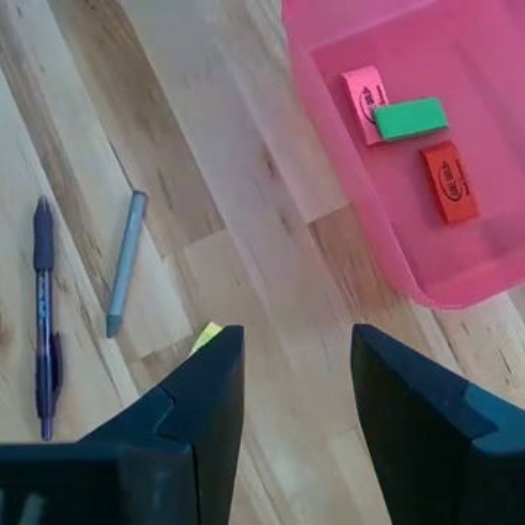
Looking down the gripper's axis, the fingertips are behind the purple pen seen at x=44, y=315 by 0.15 metres.
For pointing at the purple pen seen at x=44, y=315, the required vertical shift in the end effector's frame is down.
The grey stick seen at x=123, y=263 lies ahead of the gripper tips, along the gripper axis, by 0.17 metres.
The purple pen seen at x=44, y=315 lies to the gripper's left.
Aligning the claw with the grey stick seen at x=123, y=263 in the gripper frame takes 0.09 metres left and 0.04 metres down.
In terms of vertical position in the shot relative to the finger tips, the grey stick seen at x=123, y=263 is further up.
